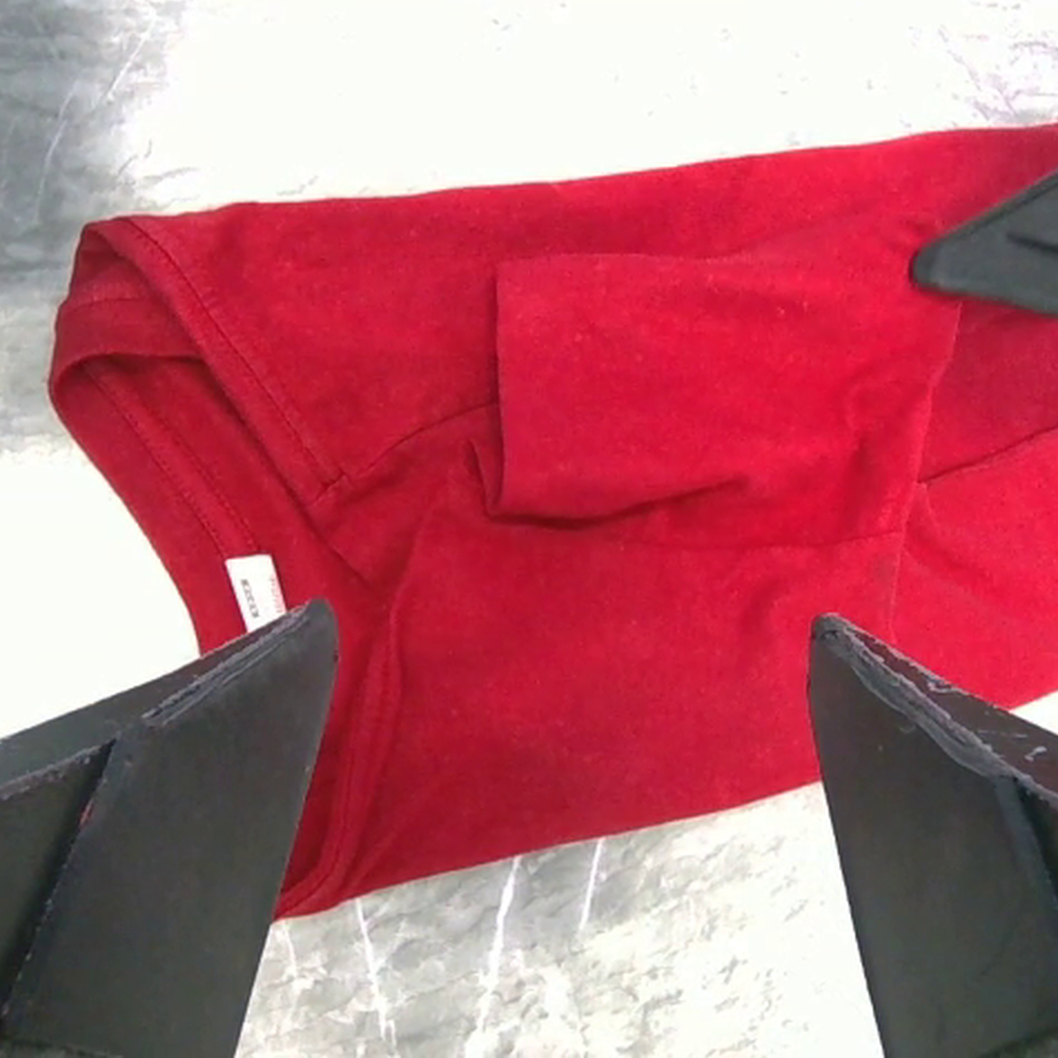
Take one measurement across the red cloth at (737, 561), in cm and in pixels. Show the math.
Real size ~ 24.3 cm
Edges: (640, 174), (794, 784)
Apparent size = sqrt((794 - 640)**2 + (784 - 174)**2) = 629 px
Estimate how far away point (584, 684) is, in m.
0.303
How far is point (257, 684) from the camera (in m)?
0.116
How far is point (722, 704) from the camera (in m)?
0.316
